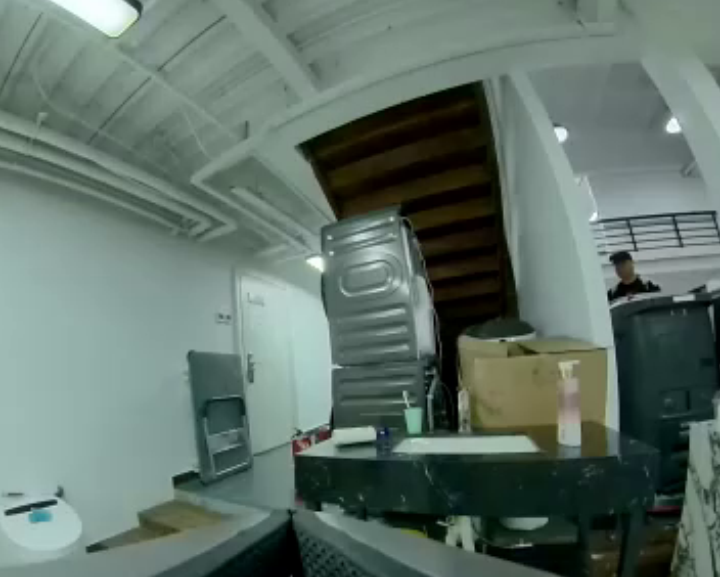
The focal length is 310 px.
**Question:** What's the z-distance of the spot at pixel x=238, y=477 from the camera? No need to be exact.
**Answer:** approx. 213 cm

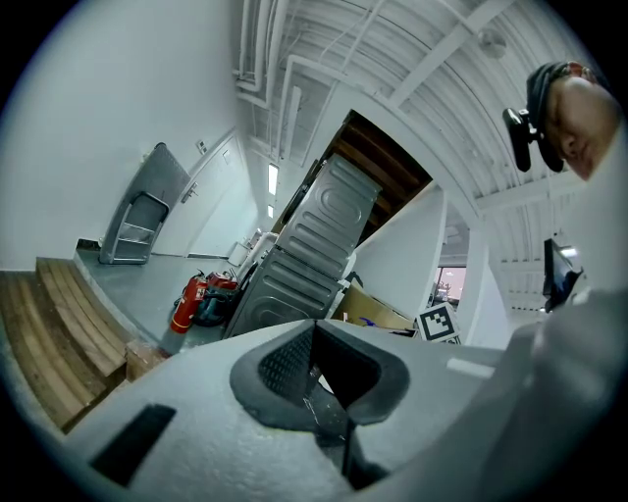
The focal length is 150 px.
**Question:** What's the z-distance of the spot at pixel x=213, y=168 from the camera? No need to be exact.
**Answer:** approx. 179 cm

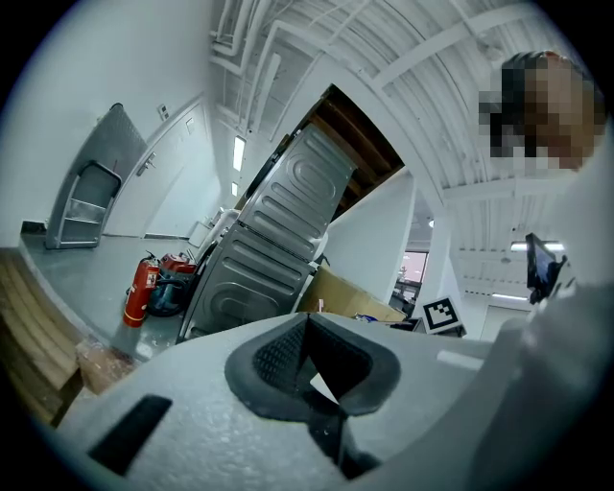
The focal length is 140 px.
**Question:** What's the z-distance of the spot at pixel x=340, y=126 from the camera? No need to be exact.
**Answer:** approx. 139 cm

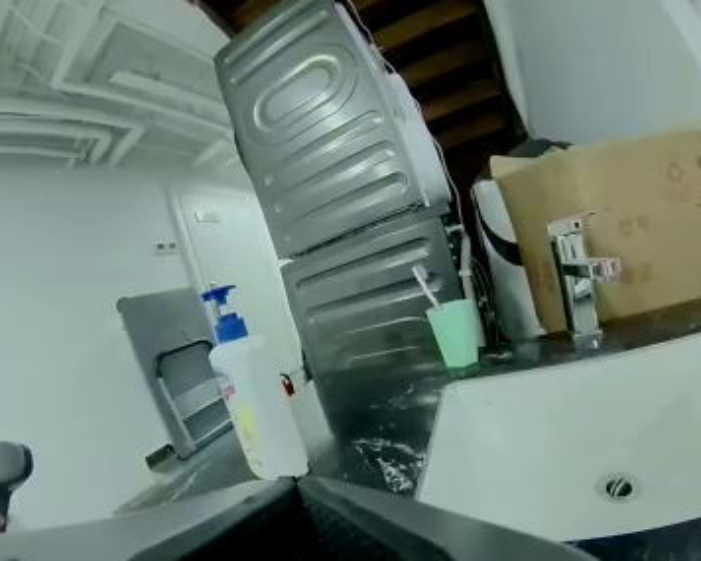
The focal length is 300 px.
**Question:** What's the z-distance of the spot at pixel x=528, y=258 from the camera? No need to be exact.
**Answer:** approx. 72 cm

